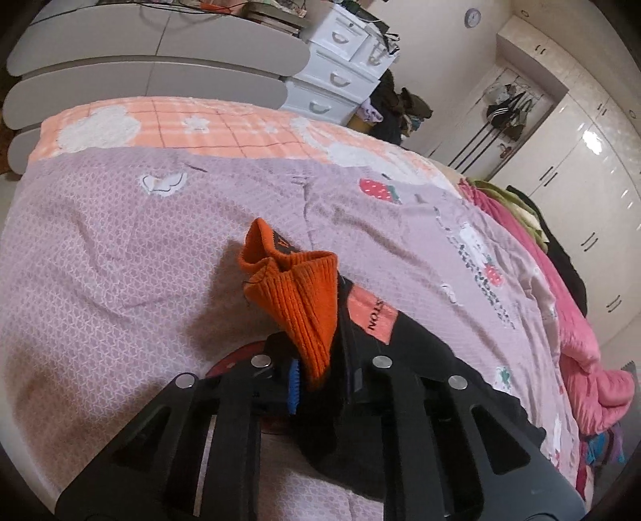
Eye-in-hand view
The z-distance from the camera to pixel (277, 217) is 7.1 inches.
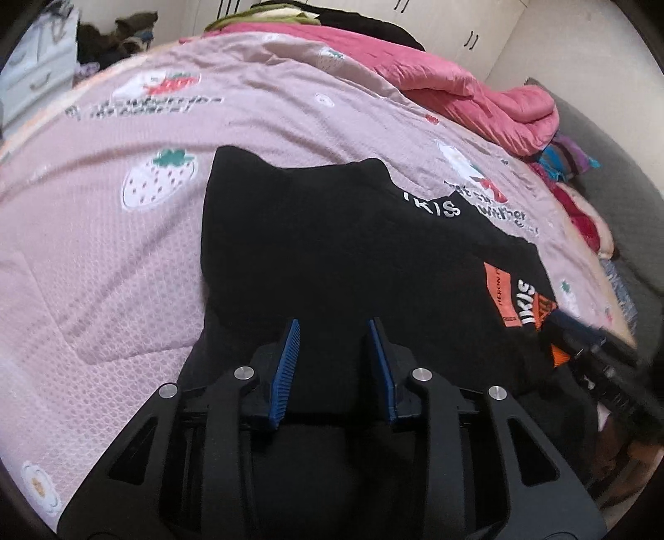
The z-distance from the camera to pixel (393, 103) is 19.9 inches.
